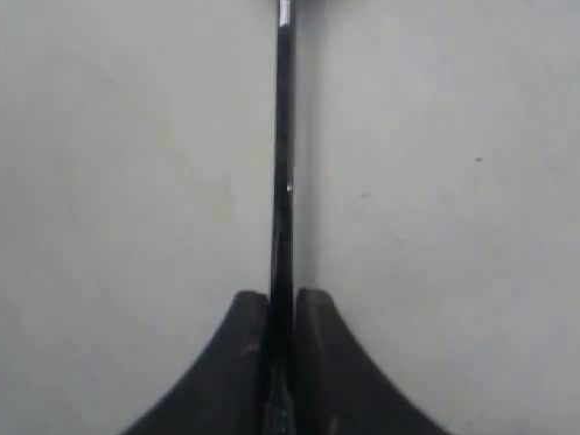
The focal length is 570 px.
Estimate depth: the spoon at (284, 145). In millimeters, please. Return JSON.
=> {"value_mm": 124}
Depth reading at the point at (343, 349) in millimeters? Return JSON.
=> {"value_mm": 94}
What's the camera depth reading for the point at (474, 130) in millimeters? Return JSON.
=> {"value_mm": 125}
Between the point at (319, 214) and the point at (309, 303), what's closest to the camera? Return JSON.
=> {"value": "point at (309, 303)"}
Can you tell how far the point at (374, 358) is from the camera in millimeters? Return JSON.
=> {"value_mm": 140}
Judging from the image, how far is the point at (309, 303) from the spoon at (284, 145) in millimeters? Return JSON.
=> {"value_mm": 36}
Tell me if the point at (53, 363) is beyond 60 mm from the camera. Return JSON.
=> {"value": true}
